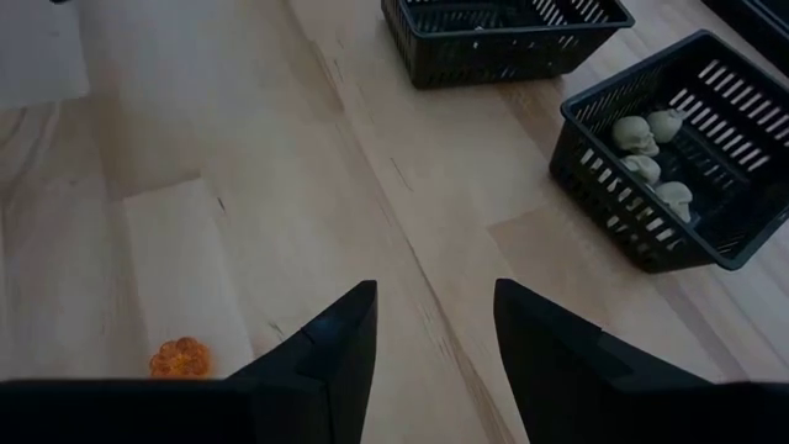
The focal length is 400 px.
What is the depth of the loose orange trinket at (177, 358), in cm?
16.0
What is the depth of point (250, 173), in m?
0.23
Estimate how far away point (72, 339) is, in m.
0.17
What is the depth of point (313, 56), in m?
0.28
